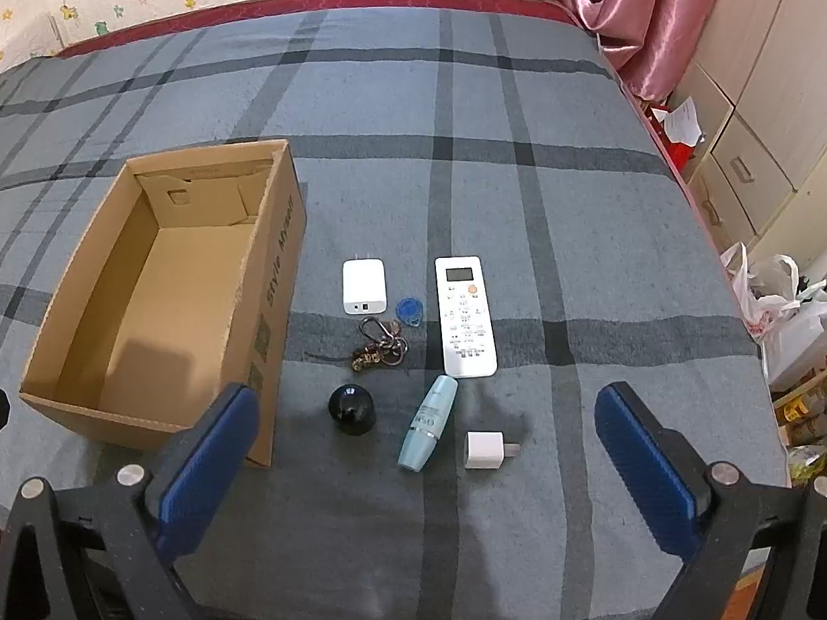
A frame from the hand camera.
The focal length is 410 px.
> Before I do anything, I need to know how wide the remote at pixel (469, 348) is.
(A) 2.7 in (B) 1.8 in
B
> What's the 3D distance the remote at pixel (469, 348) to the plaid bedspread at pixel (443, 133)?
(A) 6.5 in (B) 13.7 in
B
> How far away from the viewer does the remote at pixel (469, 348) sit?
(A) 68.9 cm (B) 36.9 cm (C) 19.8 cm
B
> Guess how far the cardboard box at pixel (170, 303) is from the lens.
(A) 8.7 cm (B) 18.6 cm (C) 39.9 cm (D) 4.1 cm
C
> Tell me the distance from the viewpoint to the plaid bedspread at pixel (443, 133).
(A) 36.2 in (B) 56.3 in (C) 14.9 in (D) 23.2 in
D
